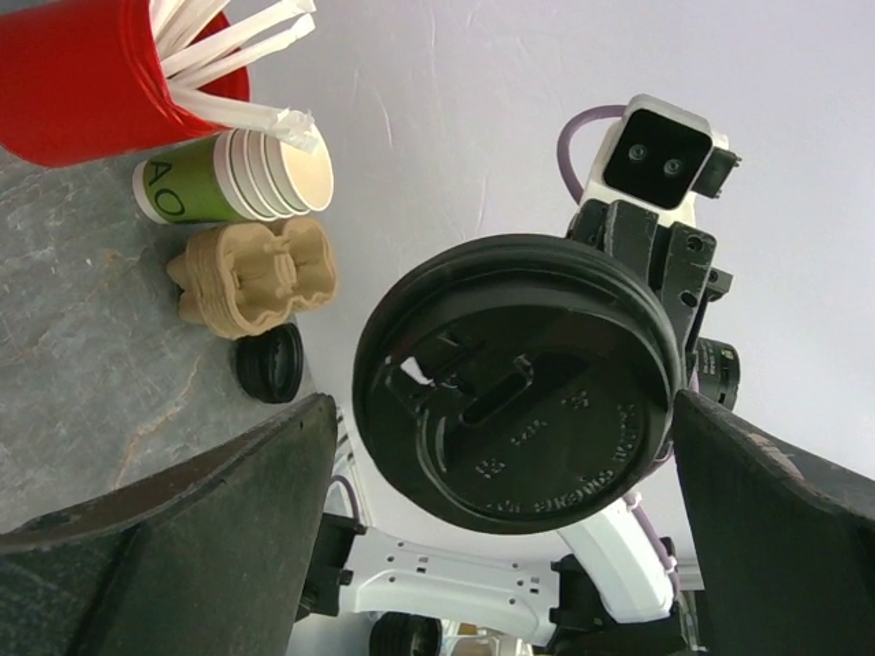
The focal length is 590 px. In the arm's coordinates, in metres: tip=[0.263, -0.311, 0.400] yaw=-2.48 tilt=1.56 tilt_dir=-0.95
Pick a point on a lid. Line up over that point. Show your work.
Lid: at (517, 362)
Spot straight below the gripper: (500, 403)
Offset right in the picture ≈ -0.009 m, after correcting for the viewing angle (in raw pixels, the point is right of the landing spot)
Offset up in the picture ≈ 0.006 m
Picture right, in the arm's axes = (cos(yaw), sin(yaw)) = (cos(-2.48), sin(-2.48)) = (-0.789, -0.614)
Picture up, in the arm's axes = (-sin(yaw), cos(yaw)) = (0.614, -0.789)
Move = offset right × picture right + offset up × picture up = -0.009 × (-0.789, -0.614) + 0.006 × (0.614, -0.789) = (0.011, 0.001) m
New position = tip + move = (0.263, -0.311) + (0.011, 0.001) = (0.274, -0.310) m
Distance to move = √(0.011² + 0.001²) = 0.011 m
Lined up to begin with (within 0.02 m)? 0.011 < 0.02, so yes
